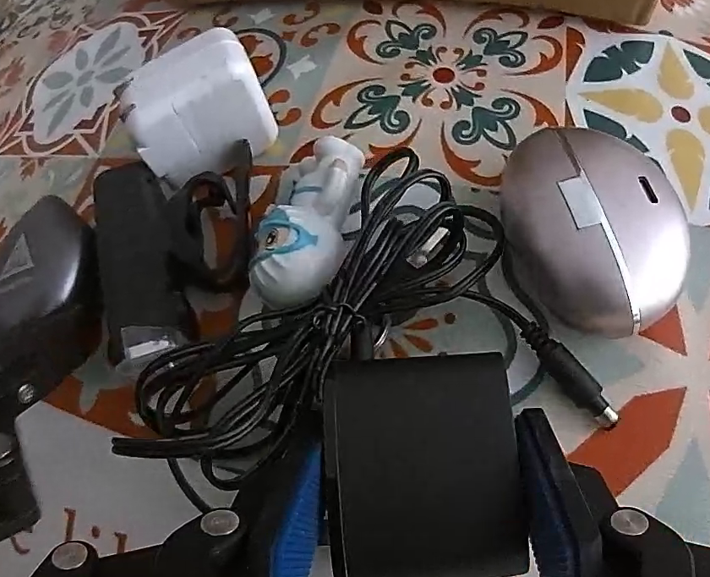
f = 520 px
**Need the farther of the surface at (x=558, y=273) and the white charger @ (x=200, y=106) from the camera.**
The white charger @ (x=200, y=106)

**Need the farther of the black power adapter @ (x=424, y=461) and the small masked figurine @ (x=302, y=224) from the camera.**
The small masked figurine

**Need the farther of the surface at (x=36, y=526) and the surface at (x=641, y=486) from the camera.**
The surface at (x=36, y=526)

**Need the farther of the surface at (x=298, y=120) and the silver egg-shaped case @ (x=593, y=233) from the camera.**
The surface at (x=298, y=120)

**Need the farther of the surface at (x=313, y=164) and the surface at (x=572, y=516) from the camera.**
The surface at (x=313, y=164)

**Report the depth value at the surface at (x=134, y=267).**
13.8 cm

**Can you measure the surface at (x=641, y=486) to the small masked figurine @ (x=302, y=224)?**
11.4 cm

